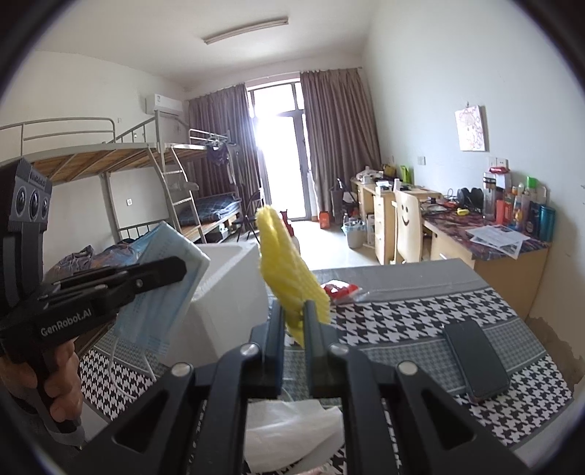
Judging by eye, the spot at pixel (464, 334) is 27 centimeters from the camera.
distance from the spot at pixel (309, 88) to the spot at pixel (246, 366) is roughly 413 centimeters
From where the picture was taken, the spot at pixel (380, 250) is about 205 centimeters away.
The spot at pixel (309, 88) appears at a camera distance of 311 centimeters.
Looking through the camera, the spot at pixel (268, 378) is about 7 centimeters away.
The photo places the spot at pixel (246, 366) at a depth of 7 centimeters.
